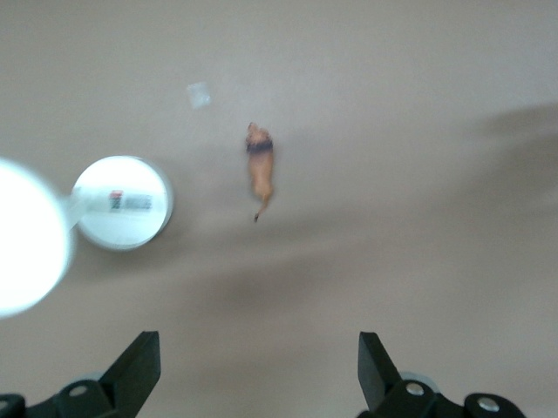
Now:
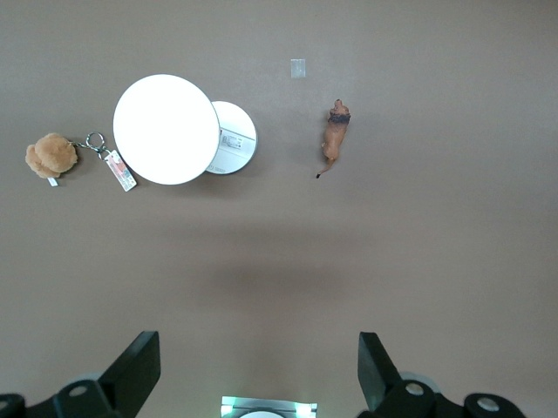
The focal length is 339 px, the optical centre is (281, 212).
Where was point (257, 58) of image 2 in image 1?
[146, 95]
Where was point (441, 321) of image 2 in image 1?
[446, 349]
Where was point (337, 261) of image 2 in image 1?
[307, 311]
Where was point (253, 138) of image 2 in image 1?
[163, 192]
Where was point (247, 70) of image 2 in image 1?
[137, 112]
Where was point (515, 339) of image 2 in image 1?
[536, 347]
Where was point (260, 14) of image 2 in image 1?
[135, 41]
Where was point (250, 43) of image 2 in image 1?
[133, 78]
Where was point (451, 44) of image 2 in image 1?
[374, 27]
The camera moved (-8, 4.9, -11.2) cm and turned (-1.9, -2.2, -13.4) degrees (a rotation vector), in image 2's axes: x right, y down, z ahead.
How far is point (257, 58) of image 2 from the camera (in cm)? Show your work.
In image 1: (146, 95)
Lens distortion: small
Corrected for the turn = (146, 95) rotated by (1.9, 2.2, 13.4) degrees = (191, 57)
Parallax in x = 191 − 257 = -66 px
Pixels from centre = 191 − 281 = -90 px
Depth = (focal length × move right − pixels from centre × move ahead) / parallax = (339 × (-8) − (-90) × (-11.2)) / (-66) = (-2712 − 1008) / (-66) = -3720 / (-66) = 56.4 cm
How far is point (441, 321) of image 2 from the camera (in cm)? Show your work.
In image 1: (446, 349)
Lens distortion: small
Corrected for the turn = (446, 349) rotated by (1.9, 2.2, 13.4) degrees = (424, 374)
Parallax in y = 374 − 321 = 53 px
Pixels from centre = 374 − 212 = 162 px
Depth = (focal length × move down − pixels from centre × move ahead) / parallax = (339 × 4.9 − 162 × (-11.2)) / 53 = (1661.1 − (-1814.4)) / 53 = 3475.5 / 53 = 65.6 cm
